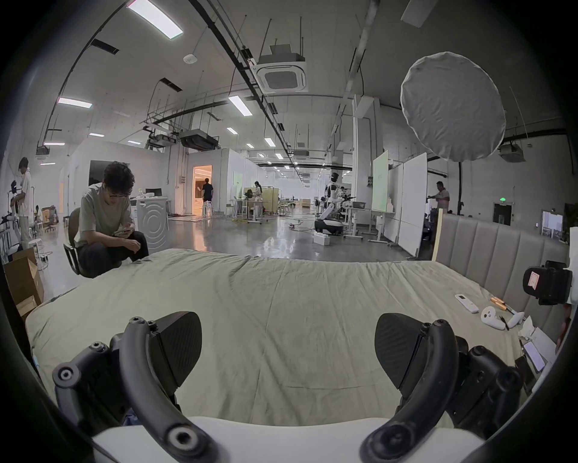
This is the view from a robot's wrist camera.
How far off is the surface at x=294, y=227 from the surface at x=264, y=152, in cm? 448.4 centimetres.
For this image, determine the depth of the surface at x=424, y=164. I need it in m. 1.999 metres.
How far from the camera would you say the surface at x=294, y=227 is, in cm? 488.9 centimetres.
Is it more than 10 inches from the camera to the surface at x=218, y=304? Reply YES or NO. YES.
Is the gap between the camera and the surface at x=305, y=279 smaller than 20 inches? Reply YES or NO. NO.
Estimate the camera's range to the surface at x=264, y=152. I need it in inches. 288.1 inches.
